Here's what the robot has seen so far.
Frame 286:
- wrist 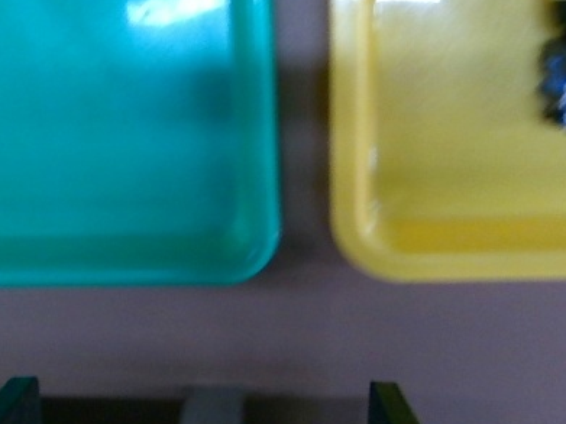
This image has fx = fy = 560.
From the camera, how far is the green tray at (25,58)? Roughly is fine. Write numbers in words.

twenty-eight centimetres

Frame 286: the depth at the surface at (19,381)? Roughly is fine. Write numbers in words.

fourteen centimetres

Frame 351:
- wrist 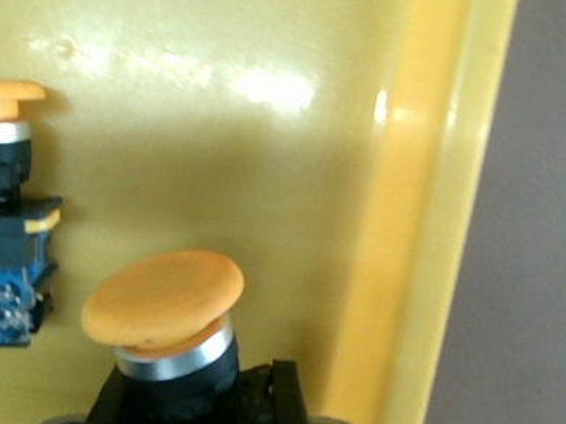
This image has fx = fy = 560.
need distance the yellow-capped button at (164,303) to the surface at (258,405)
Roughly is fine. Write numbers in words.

four centimetres

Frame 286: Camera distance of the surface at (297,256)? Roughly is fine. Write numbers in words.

thirty-one centimetres

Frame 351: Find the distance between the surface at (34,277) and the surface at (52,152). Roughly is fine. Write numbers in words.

four centimetres

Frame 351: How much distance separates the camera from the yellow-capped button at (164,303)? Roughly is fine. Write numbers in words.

thirteen centimetres

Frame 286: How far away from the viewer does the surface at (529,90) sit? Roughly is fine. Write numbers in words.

twenty-nine centimetres

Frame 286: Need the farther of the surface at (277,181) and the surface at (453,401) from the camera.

the surface at (453,401)

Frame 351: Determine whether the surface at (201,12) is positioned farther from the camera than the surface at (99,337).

yes

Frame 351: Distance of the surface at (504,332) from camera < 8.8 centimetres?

no

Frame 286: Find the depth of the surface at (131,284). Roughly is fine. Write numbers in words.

twenty-nine centimetres

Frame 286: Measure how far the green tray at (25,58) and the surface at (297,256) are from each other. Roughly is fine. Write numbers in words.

eighteen centimetres

